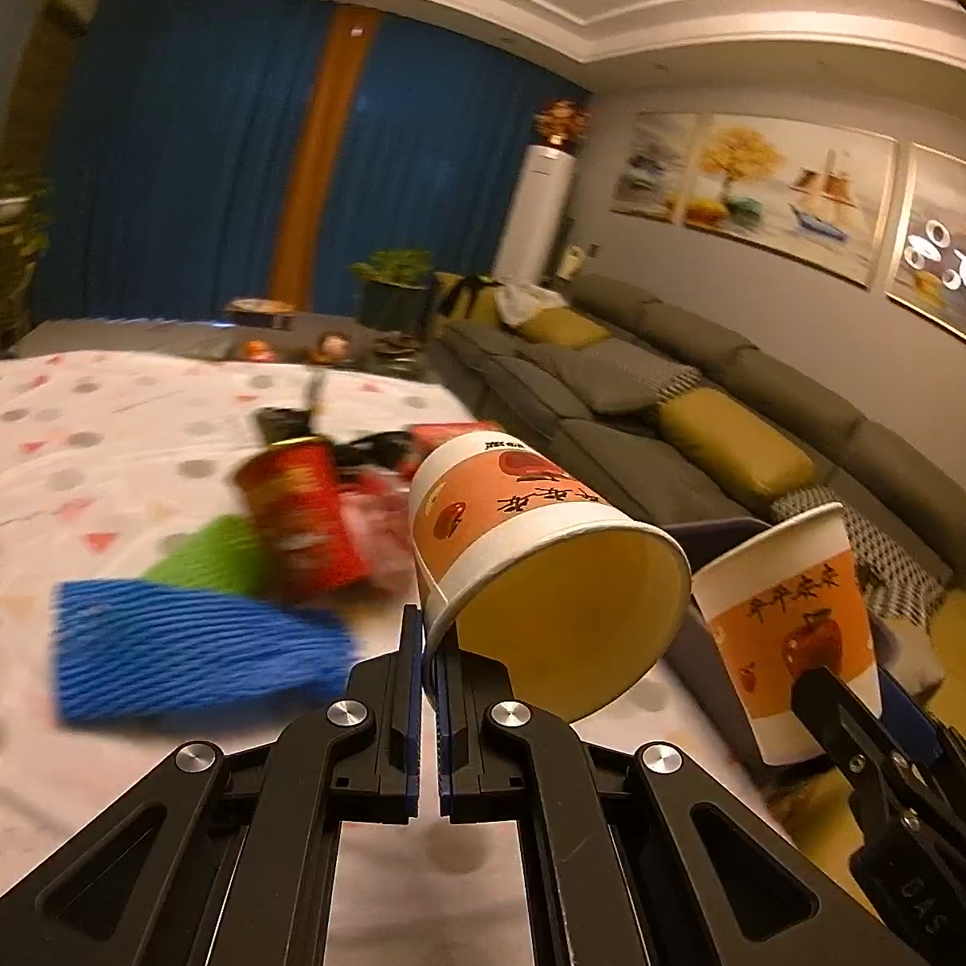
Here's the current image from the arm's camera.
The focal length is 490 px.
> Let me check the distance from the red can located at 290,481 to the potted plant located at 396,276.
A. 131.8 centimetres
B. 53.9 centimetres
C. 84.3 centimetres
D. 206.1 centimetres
A. 131.8 centimetres
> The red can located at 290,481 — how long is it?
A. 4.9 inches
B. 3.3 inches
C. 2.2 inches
B. 3.3 inches
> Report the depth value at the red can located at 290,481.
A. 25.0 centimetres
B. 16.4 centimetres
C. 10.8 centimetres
A. 25.0 centimetres
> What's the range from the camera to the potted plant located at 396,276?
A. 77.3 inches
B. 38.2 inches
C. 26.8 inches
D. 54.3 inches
D. 54.3 inches
